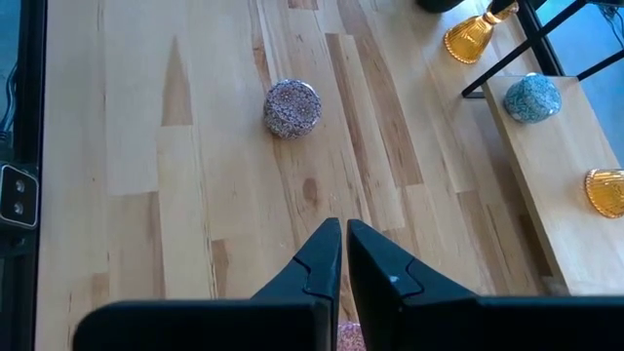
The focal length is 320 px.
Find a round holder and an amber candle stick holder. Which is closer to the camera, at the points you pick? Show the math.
Round holder: pixel (293, 100), depth ~ 34.4 cm
Amber candle stick holder: pixel (603, 179), depth ~ 42.1 cm
Depths: 34.4 < 42.1
Closer: round holder
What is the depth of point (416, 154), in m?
0.421
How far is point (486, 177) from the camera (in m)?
0.445
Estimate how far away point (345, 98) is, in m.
0.414
